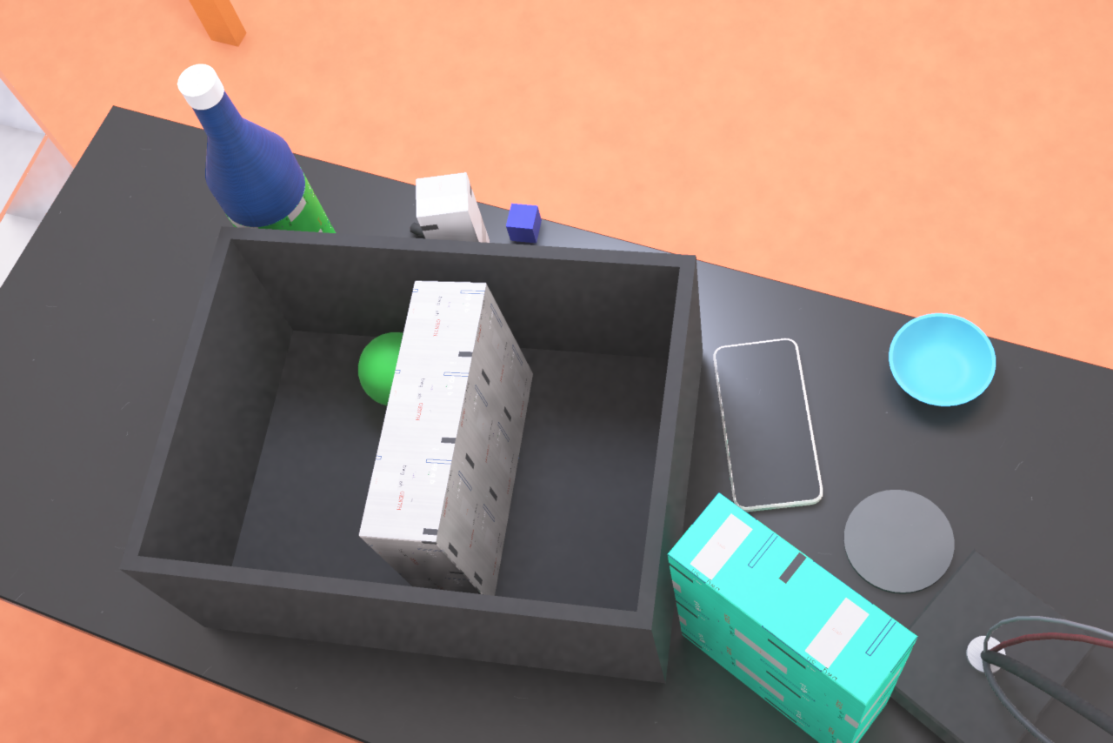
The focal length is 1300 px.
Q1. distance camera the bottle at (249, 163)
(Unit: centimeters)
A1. 105.7cm

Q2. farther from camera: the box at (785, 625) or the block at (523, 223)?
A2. The block

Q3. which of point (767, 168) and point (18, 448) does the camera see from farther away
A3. Point (767, 168)

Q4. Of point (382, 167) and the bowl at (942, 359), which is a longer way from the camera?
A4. Point (382, 167)

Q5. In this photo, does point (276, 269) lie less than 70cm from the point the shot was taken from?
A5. No

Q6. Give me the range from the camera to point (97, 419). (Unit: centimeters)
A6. 122.3cm

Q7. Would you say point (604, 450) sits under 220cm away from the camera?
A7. Yes

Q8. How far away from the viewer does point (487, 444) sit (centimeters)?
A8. 105.1cm

